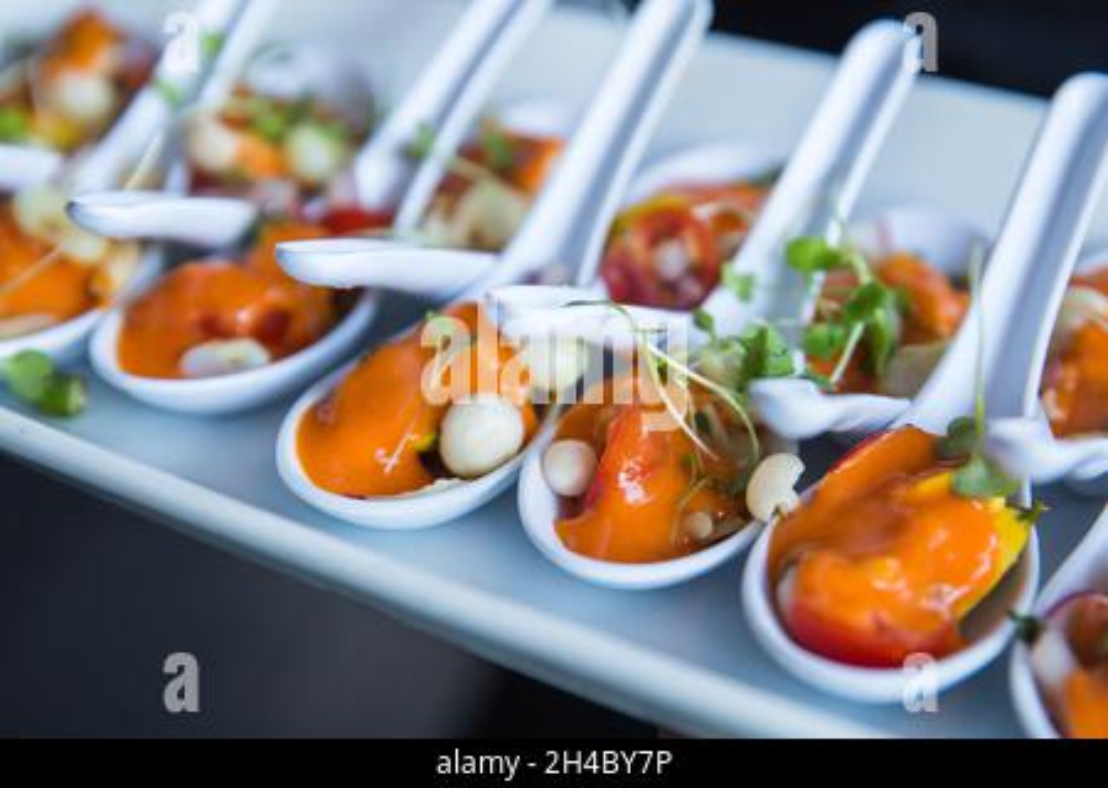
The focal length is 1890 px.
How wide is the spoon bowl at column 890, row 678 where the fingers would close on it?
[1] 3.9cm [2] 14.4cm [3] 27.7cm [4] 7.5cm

1

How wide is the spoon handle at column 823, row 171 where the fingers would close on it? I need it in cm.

1.5cm.

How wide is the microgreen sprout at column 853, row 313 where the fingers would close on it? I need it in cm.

1.7cm.

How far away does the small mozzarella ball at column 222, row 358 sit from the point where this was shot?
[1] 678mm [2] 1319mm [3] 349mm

3

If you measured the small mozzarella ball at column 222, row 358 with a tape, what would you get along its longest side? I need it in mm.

16mm.

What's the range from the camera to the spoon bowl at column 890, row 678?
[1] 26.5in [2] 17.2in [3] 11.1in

3

